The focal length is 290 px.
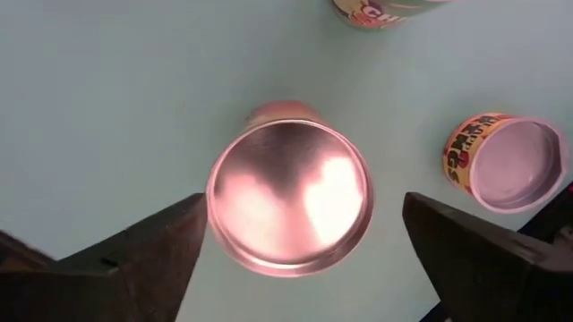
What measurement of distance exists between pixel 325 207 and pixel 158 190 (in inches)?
6.23

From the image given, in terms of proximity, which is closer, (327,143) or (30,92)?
(327,143)

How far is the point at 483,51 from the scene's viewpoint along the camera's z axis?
19.8cm

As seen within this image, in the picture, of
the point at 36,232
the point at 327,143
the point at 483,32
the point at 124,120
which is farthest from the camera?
the point at 36,232

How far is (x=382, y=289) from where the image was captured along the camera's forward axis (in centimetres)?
25.6

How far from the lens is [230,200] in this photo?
0.440 ft

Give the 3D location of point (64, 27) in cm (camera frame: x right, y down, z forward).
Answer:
(-15.3, -9.1, 20.1)

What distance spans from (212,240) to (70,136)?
0.138 metres

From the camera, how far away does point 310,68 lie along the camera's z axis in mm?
205

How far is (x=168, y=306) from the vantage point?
0.079 m

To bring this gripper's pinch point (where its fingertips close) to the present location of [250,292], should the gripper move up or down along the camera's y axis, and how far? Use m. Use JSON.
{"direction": "down", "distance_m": 0.102}

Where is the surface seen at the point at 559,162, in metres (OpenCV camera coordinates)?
(0.181, 0.002, 0.192)

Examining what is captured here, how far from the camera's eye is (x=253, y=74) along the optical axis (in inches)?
8.19

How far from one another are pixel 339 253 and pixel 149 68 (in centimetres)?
17.9

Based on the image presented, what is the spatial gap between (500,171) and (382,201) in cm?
8.1

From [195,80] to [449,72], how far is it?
179mm

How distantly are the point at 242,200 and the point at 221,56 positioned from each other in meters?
0.117

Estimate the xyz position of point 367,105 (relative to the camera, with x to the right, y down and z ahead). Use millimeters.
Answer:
(59, -38, 211)

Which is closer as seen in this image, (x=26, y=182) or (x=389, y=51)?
(x=389, y=51)

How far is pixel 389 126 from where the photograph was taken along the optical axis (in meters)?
0.215

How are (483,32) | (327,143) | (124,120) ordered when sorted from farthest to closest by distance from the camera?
(124,120), (483,32), (327,143)

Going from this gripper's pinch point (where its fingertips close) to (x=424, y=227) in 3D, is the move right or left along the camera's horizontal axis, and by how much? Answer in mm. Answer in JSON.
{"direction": "right", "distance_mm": 34}

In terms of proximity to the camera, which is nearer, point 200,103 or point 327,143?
point 327,143

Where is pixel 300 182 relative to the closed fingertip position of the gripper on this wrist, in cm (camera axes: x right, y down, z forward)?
(-0.4, -0.8, 2.4)

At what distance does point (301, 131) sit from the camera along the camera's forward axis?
12.7 cm

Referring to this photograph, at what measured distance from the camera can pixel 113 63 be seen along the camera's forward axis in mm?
208

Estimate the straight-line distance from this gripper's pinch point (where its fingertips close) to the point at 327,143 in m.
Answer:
0.033
